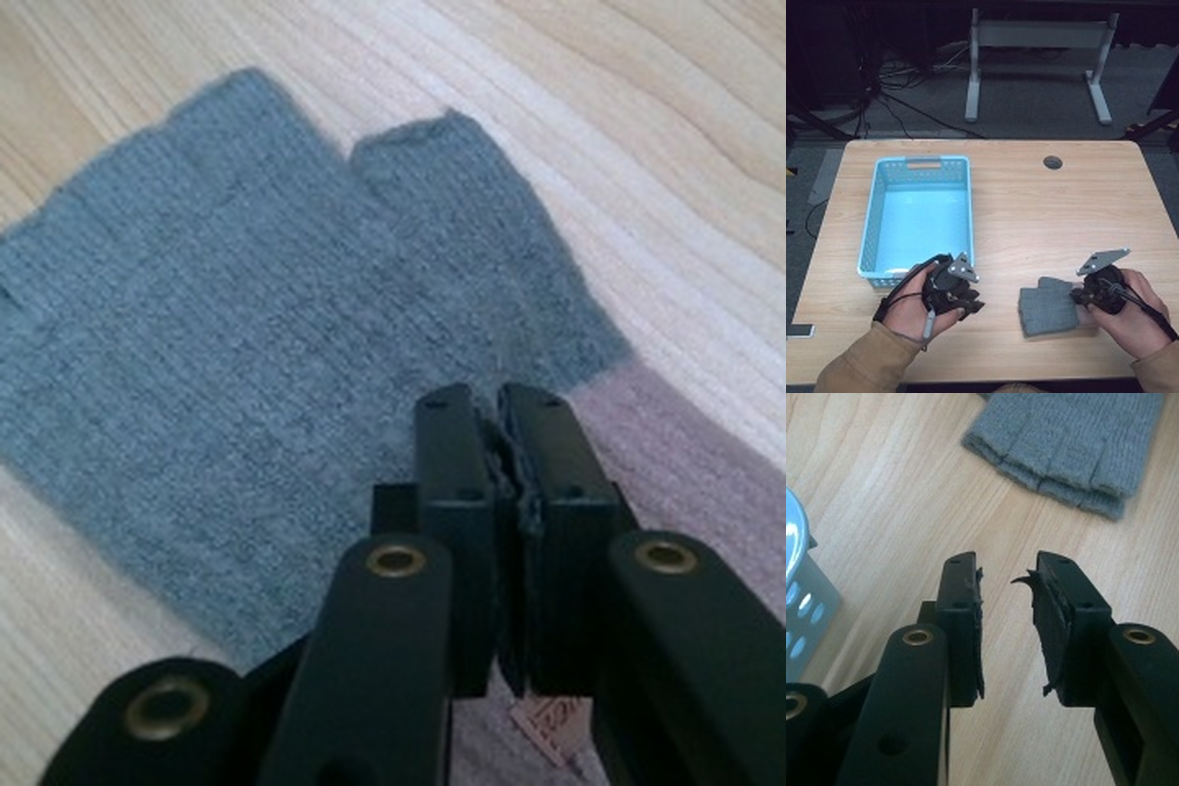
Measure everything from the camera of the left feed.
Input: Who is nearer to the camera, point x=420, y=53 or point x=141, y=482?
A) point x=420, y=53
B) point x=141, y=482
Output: B)
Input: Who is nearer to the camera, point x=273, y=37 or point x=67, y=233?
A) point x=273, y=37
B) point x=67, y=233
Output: B)
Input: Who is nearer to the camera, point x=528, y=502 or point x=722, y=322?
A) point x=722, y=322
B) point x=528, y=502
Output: B)
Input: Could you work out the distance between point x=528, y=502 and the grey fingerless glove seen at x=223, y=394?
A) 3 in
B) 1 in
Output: A)
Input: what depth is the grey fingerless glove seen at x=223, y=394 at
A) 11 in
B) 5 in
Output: B)
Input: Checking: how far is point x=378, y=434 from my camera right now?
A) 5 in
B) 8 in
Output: A)
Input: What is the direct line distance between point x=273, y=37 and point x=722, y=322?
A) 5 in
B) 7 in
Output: A)
